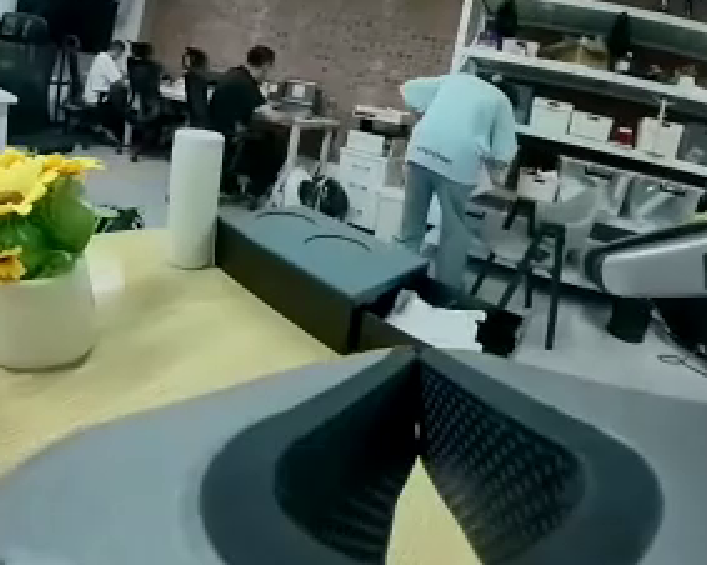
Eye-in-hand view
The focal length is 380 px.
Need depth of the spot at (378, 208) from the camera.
2.658 metres.
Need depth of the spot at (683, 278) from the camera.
0.160 metres.
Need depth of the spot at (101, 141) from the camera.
3.845 metres.
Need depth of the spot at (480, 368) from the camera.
0.104 metres.
